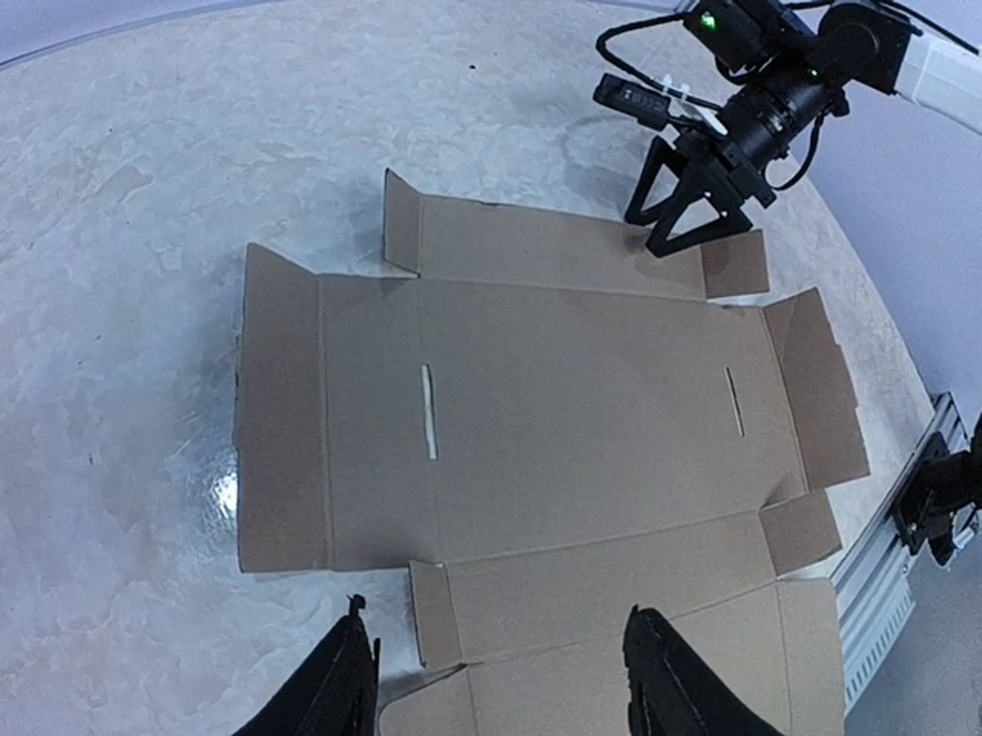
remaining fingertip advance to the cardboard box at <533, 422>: 23.1 centimetres
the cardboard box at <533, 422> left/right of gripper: right
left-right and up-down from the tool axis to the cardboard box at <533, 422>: right 2.5 centimetres; down 9.4 centimetres
